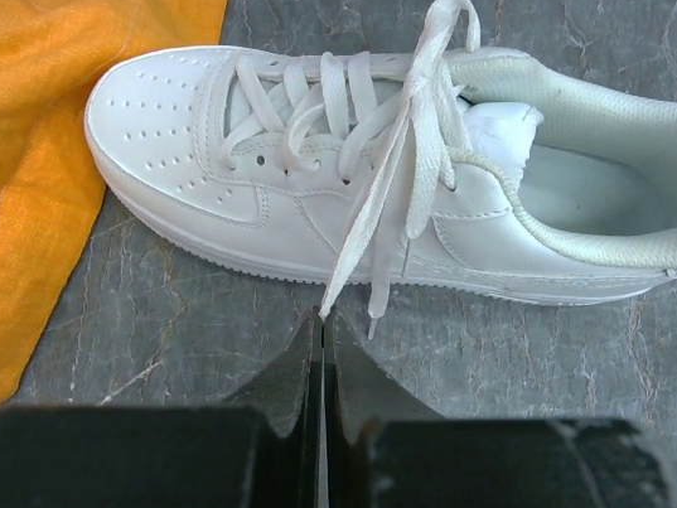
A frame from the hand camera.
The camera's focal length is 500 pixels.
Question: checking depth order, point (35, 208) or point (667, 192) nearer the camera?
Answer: Point (667, 192)

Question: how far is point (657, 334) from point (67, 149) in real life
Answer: 31.3 centimeters

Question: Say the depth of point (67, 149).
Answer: 24.3 centimeters

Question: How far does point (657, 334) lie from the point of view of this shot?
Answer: 25.4 centimeters

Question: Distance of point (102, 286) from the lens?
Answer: 26.2 centimeters

